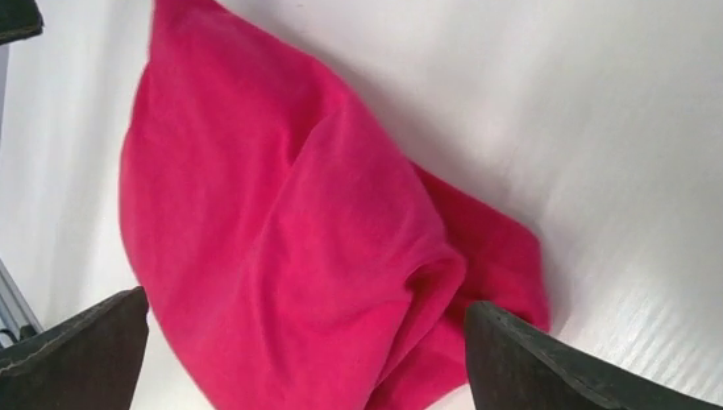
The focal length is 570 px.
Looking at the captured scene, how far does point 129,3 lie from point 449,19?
0.956ft

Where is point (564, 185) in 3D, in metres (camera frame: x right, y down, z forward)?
(0.078, -0.007, 0.229)

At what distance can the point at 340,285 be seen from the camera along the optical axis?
0.25 metres

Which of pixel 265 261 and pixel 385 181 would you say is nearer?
pixel 385 181

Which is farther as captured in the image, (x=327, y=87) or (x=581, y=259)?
(x=327, y=87)

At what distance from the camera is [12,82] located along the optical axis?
24.19 inches

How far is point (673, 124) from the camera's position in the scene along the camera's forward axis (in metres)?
0.20

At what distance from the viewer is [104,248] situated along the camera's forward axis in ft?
1.58

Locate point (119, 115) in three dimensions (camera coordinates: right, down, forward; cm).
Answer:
(-19.8, -7.3, 45.5)

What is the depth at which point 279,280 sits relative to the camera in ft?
0.92

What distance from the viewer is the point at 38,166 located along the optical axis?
57.2 centimetres

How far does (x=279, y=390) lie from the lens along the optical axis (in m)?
0.29

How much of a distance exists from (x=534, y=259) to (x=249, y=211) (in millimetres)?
147

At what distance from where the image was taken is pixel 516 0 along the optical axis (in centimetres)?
24.1

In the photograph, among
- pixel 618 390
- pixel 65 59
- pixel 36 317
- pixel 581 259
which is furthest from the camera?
pixel 36 317

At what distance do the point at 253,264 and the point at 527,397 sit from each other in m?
0.20

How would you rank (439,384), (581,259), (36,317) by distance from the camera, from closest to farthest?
(581,259) < (439,384) < (36,317)

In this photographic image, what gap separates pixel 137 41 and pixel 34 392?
1.311 feet

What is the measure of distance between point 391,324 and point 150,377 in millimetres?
288

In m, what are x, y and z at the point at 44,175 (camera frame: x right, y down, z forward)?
(-0.329, -0.030, 0.566)

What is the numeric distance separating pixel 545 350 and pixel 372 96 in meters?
0.20

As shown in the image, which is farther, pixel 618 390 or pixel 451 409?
pixel 451 409

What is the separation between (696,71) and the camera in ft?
0.66
